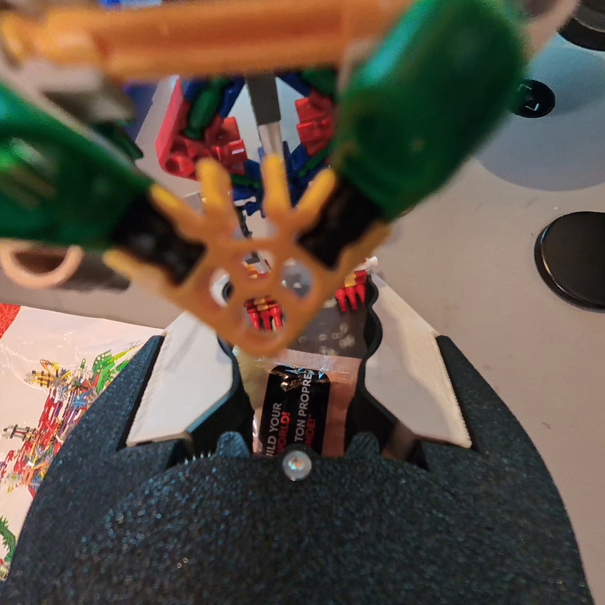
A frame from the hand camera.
The depth at the blurred orange connector at x=262, y=249 is 2.1 inches.
Out of the black label at x=294, y=406 and the surface at x=14, y=282, the one further from the camera is the surface at x=14, y=282.
The estimated depth of the surface at x=480, y=302 from the camera is 5.8 inches.
Measured point to point, the surface at x=332, y=379 and the surface at x=12, y=510 are 7.0 inches apart.
Seen from the camera, the surface at x=423, y=210 lies at a depth of 6.5 inches.
